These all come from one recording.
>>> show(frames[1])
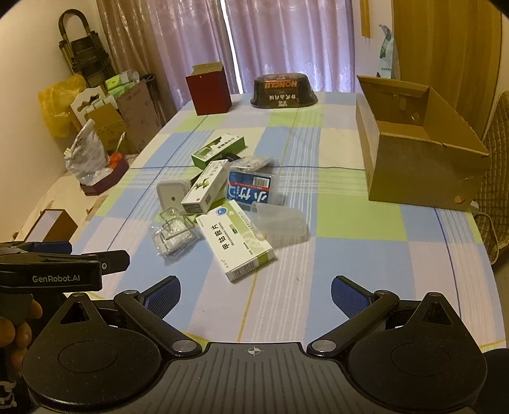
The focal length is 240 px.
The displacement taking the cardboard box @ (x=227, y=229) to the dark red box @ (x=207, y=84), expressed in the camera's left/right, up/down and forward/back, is 9.8 cm to the left, 41.6 cm up and 27.4 cm forward.
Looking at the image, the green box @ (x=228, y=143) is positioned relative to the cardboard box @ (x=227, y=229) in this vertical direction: up.
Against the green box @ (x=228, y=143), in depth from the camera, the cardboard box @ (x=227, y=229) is closer.
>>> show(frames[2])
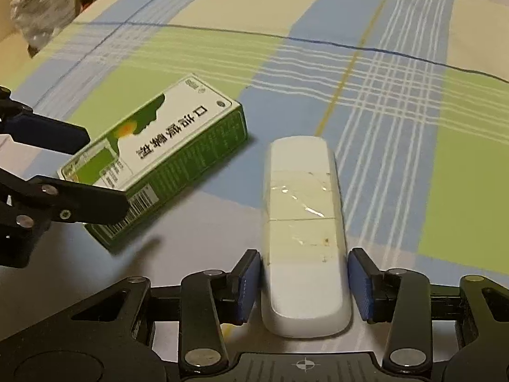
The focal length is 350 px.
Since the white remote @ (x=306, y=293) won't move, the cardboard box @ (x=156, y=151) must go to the right in the image to meet it.
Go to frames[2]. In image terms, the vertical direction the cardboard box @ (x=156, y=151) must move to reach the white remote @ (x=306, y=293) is down.
